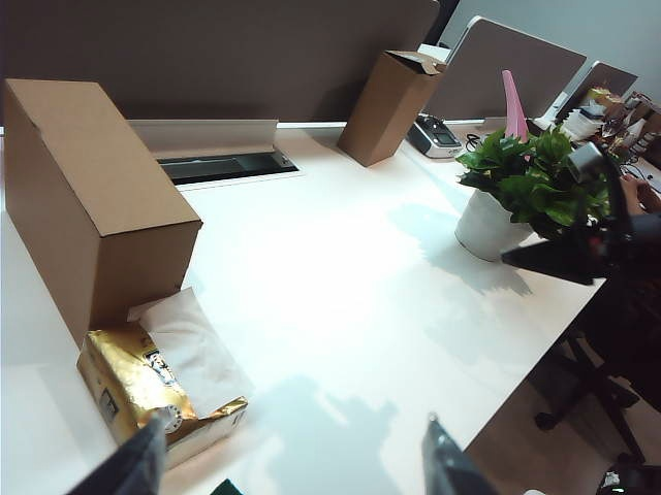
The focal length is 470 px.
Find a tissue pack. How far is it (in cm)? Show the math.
Pixel: (127, 375)
Edges: (81, 351), (213, 443)
Span in pixels = sqrt((213 - 81)^2 + (443 - 351)^2) = 161 px
Real span: about 15.1 cm
Depth = focal length * real span / span in pixels = 470 * 15.1 / 161 = 44.1 cm
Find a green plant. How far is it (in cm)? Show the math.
Pixel: (527, 175)
Edges: (506, 209), (571, 149)
Span in pixels = sqrt((571 - 506)^2 + (209 - 149)^2) = 88 px
Real span: about 16.2 cm
Depth = focal length * real span / span in pixels = 470 * 16.2 / 88 = 86.5 cm
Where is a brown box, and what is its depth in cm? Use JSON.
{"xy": [403, 81], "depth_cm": 98.9}
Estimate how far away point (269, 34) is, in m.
0.821
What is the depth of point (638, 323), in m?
1.690
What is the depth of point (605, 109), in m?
2.458
